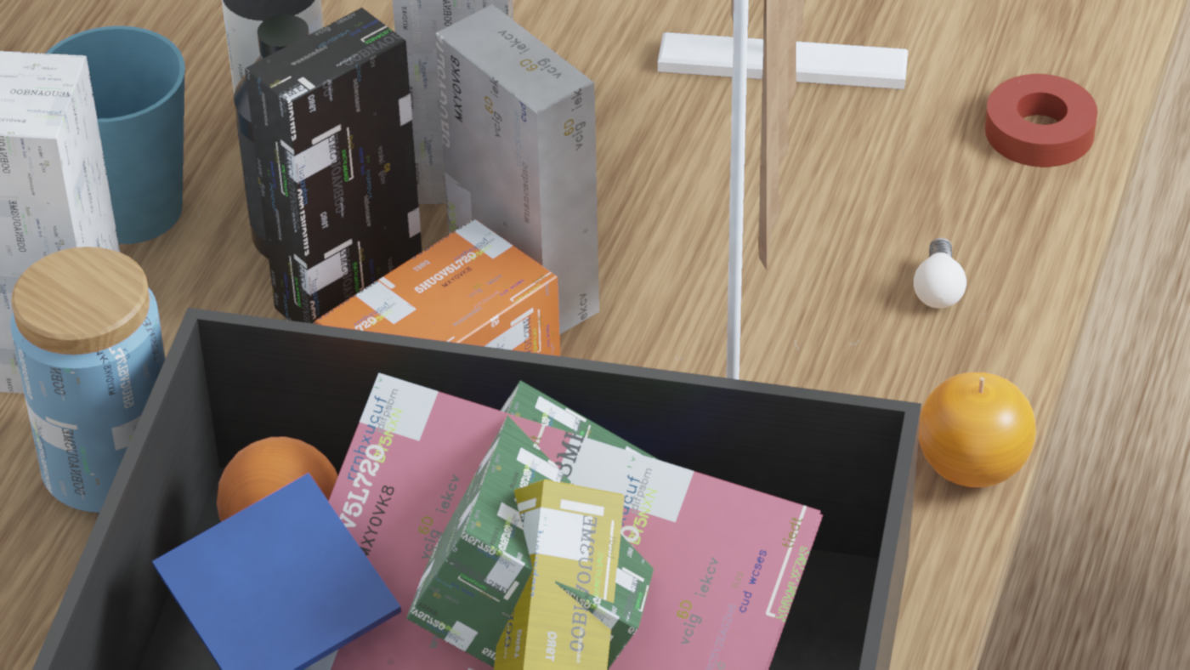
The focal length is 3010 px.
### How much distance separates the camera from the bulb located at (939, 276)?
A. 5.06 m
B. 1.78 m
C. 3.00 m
B

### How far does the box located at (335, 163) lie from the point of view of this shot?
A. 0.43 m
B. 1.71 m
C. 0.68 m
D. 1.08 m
B

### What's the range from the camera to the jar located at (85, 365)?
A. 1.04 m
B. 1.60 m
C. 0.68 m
B

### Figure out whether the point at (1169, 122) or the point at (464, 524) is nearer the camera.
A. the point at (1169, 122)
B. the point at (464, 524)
B

